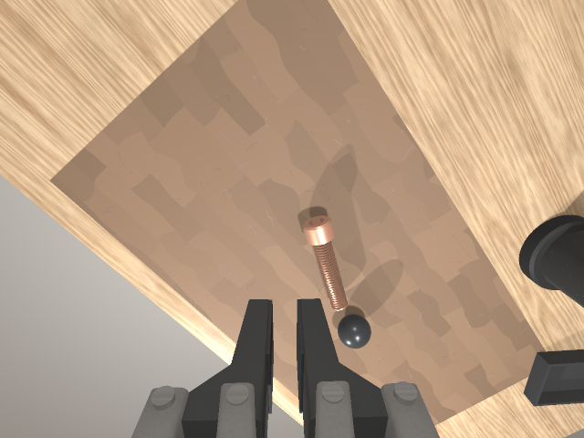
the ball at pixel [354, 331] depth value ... 38 centimeters
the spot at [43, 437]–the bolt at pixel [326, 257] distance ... 224 centimeters
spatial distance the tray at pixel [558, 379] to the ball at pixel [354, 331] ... 34 centimeters
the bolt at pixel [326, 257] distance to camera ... 35 centimeters
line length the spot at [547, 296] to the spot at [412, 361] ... 19 centimeters
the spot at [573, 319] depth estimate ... 43 centimeters
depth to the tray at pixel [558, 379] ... 47 centimeters
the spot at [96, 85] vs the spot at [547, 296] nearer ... the spot at [96, 85]
